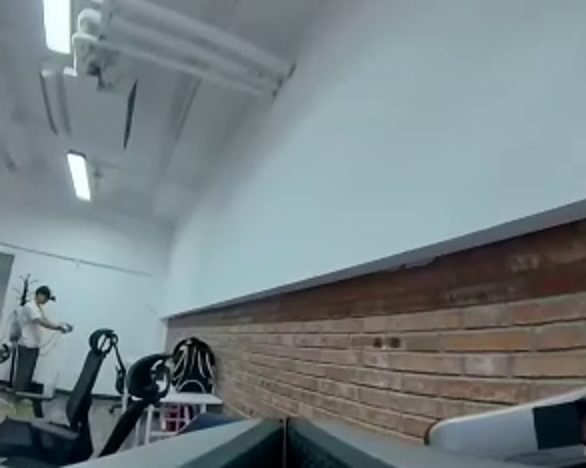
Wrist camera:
Along the camera's viewing axis, the spot at (227, 157) is 2.92 meters out.
In the real scene, the spot at (227, 157) and the spot at (499, 37) are separated by 2.54 meters, point to point.
The spot at (159, 203) is at a depth of 4.64 meters.
The spot at (375, 105) lies at roughly 1.10 meters from the camera.
Between the spot at (167, 229) and the spot at (493, 163), the distance is 5.39 meters.
The spot at (499, 37) sits 0.69 meters from the camera.
